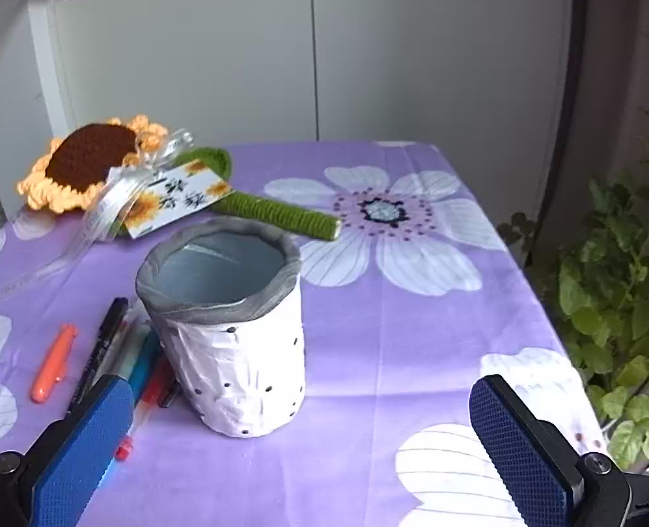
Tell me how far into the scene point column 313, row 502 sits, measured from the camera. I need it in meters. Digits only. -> 0.171
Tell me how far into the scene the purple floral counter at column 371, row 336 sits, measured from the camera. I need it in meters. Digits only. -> 0.262
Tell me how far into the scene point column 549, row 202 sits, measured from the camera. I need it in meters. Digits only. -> 0.878
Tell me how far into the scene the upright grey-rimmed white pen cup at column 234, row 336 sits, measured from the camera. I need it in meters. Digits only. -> 0.149
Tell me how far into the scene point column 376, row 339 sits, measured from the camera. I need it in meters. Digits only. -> 0.261
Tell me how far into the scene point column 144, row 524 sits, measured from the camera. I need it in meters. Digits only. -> 0.153
